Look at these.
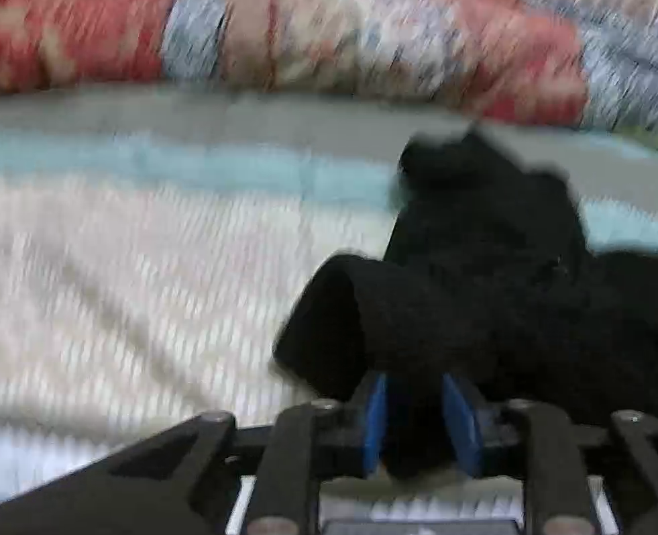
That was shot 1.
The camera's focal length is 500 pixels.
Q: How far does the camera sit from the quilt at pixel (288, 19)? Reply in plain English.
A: Along the camera's viewing axis, the quilt at pixel (288, 19) is 571 millimetres out.
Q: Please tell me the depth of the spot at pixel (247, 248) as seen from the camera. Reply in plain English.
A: The z-distance from the camera to the spot at pixel (247, 248) is 344 millimetres.
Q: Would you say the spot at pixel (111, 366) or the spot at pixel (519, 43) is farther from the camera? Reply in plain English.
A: Out of the spot at pixel (111, 366) and the spot at pixel (519, 43), the one further from the camera is the spot at pixel (519, 43).
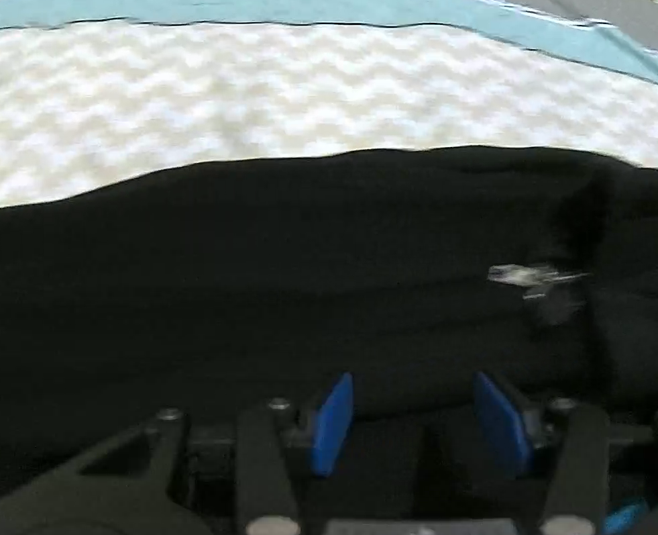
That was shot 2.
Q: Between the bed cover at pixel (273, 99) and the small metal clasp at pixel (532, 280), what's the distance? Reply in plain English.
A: Measured in 3D, the distance from the bed cover at pixel (273, 99) to the small metal clasp at pixel (532, 280) is 192 millimetres.
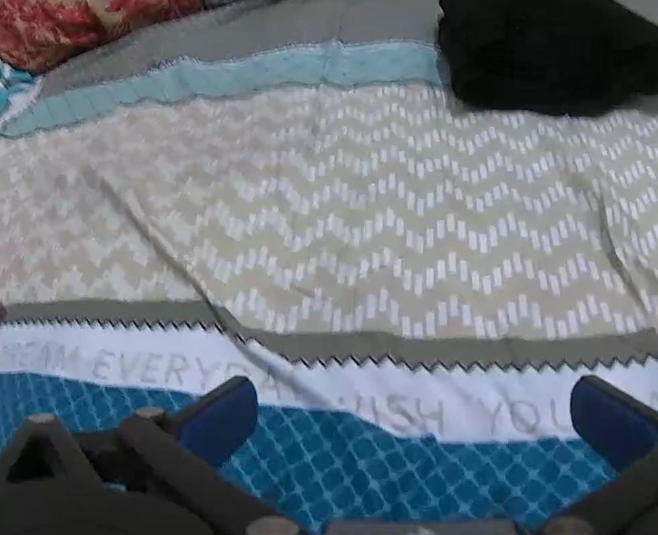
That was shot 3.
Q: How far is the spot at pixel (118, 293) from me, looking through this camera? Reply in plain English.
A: The z-distance from the camera to the spot at pixel (118, 293) is 296 millimetres.
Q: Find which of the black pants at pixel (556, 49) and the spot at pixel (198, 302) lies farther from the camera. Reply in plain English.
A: Of the black pants at pixel (556, 49) and the spot at pixel (198, 302), the one farther from the camera is the black pants at pixel (556, 49).
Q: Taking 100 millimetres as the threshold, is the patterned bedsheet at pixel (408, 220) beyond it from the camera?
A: Yes.
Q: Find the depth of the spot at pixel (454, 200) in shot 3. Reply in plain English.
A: Relative to the camera, the spot at pixel (454, 200) in shot 3 sits at a depth of 310 millimetres.
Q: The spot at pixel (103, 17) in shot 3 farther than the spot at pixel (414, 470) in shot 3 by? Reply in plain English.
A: Measured from the camera, the spot at pixel (103, 17) in shot 3 sits behind the spot at pixel (414, 470) in shot 3 by 382 millimetres.
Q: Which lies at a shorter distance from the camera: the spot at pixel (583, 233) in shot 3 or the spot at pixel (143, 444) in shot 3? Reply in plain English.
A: Looking at the spot at pixel (583, 233) in shot 3 and the spot at pixel (143, 444) in shot 3, what sits nearer the lens is the spot at pixel (143, 444) in shot 3.
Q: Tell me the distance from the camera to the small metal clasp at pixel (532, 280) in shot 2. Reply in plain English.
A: Measured from the camera, the small metal clasp at pixel (532, 280) in shot 2 is 212 millimetres away.
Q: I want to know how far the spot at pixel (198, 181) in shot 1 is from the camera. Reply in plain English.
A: Looking through the camera, the spot at pixel (198, 181) in shot 1 is about 416 millimetres away.
